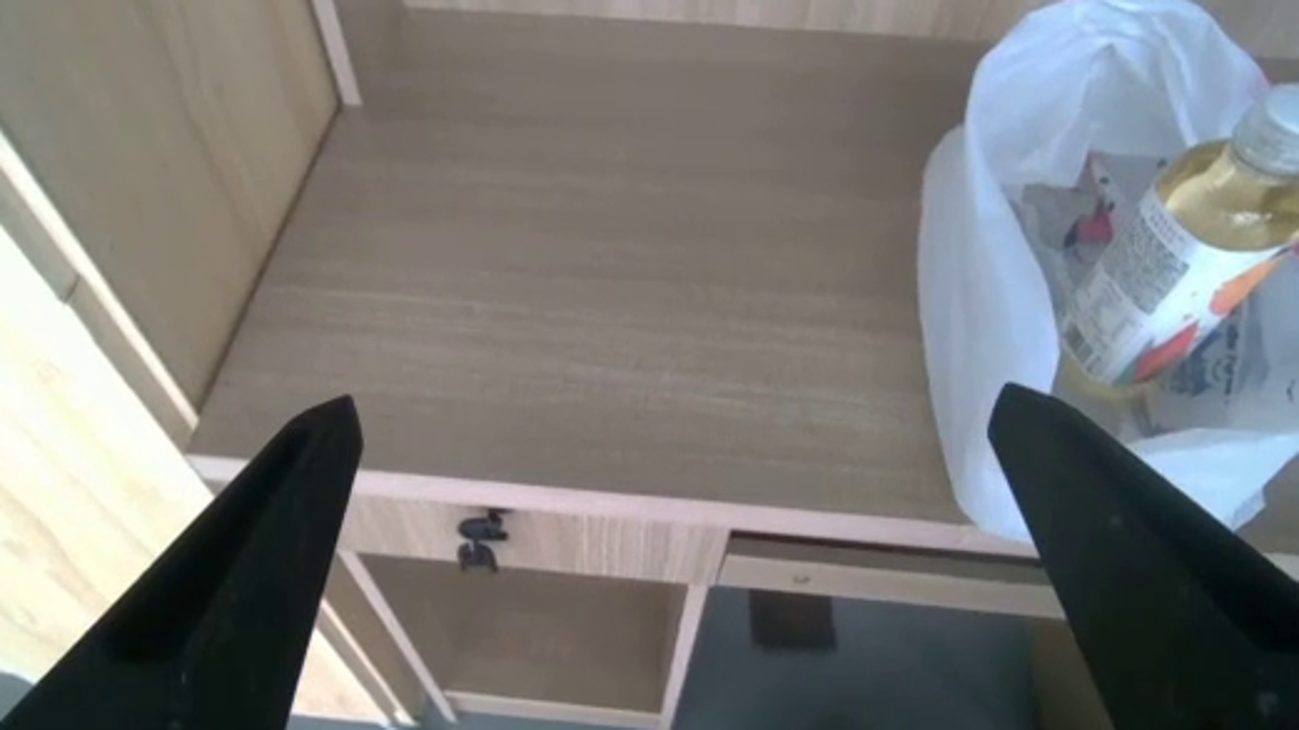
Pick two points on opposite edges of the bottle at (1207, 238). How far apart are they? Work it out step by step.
Physical size ≈ 6.8 cm
Endpoints: (1155, 188), (1255, 285)
Apparent size = sqrt((1255 - 1155)^2 + (285 - 188)^2) = 139 px
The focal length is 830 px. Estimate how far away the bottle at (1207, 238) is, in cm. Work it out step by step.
Depth = focal length * physical size / apparent size = 830 * 6.8 / 139 = 40.6 cm
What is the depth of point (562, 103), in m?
0.62
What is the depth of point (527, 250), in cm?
53.4
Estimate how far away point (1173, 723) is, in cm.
8.9
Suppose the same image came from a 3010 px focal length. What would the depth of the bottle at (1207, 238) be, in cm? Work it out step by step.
Depth = focal length * physical size / apparent size = 3010 * 6.8 / 139 = 147.3 cm
